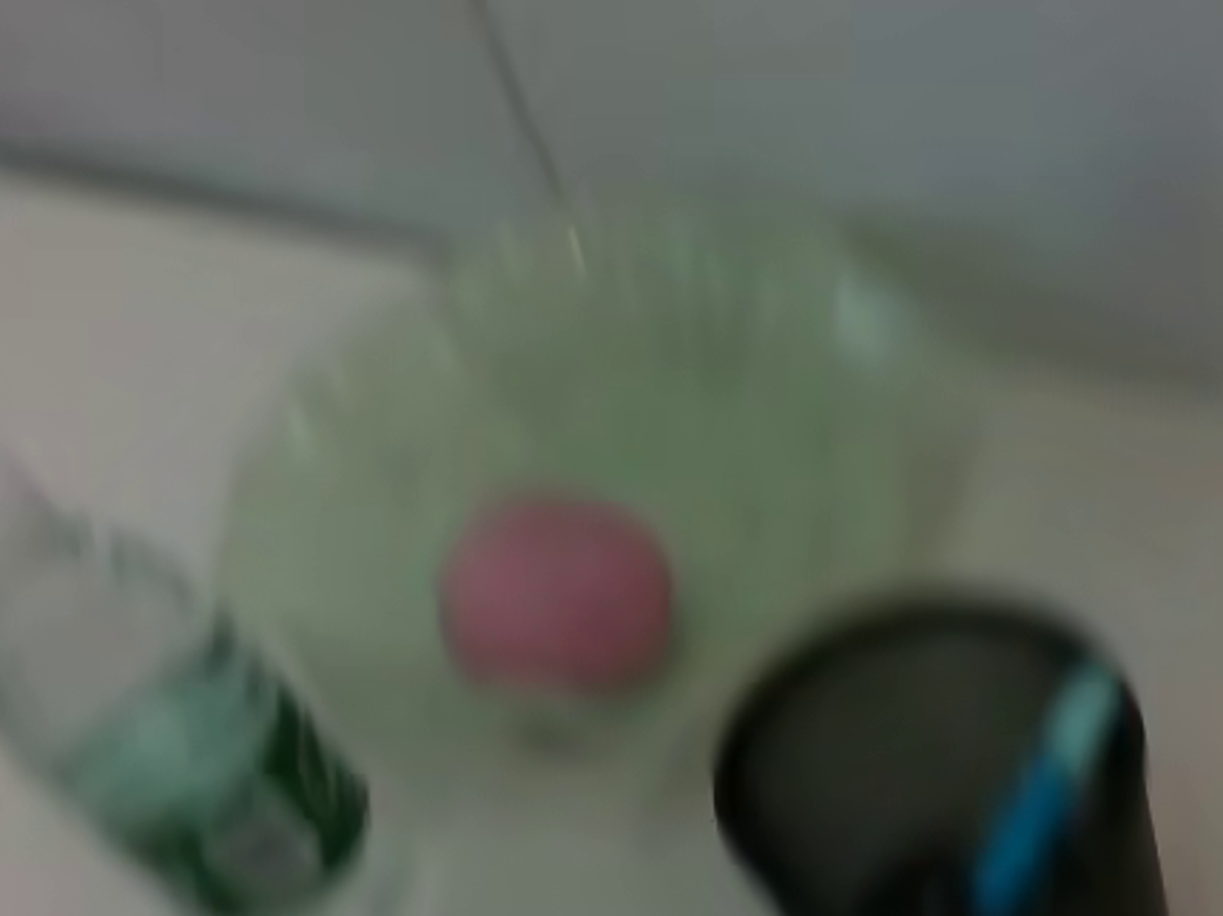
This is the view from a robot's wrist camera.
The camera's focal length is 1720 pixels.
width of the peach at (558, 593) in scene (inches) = 2.5
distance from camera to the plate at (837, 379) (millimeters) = 507
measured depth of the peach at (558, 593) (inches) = 18.0
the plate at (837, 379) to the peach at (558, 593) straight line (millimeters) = 112
